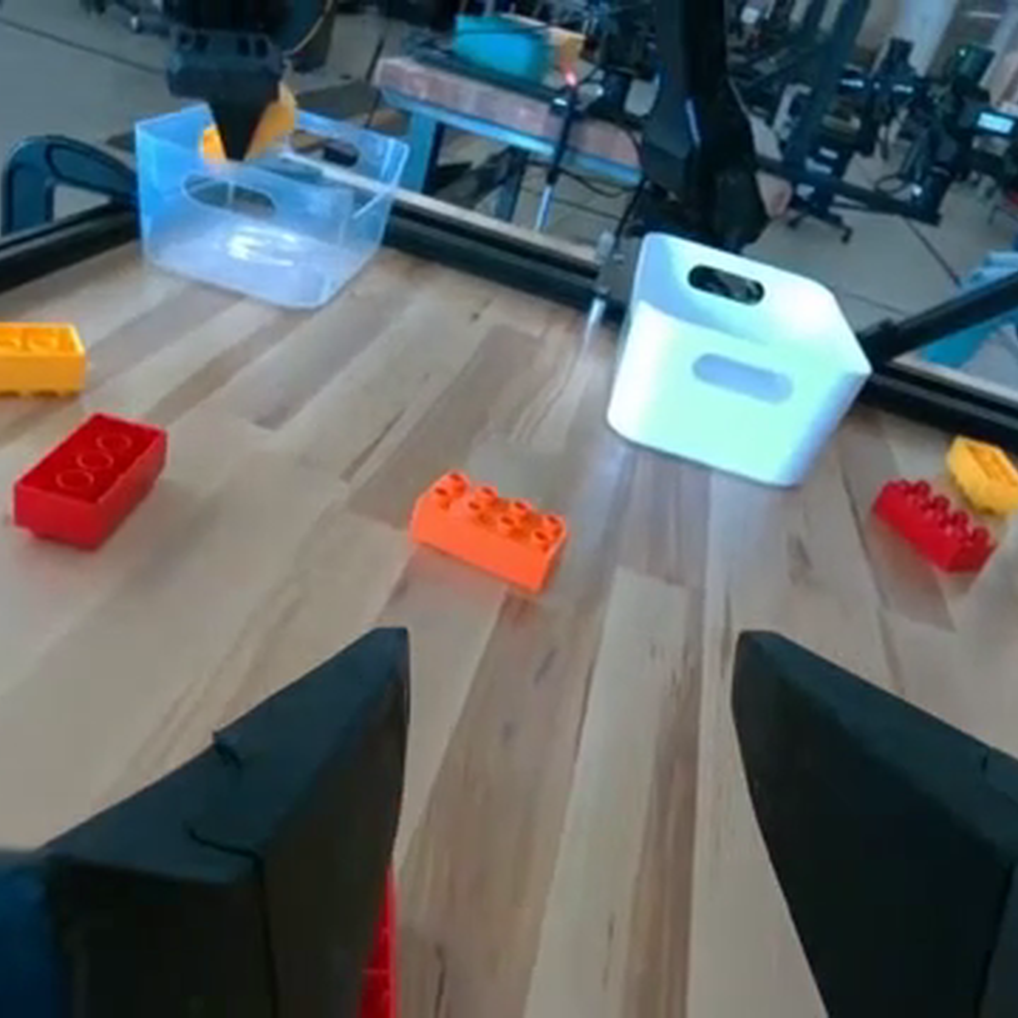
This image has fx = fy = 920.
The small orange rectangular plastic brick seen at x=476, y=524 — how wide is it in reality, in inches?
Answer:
1.3 inches
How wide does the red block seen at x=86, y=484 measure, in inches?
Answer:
1.6 inches
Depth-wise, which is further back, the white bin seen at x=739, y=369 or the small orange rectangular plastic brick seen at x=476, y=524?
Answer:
the white bin
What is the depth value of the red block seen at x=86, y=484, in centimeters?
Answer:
34.5 centimeters
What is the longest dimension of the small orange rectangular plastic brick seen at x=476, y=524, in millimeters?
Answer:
64 millimeters
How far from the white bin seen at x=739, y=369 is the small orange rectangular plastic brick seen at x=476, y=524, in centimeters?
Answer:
20.5 centimeters
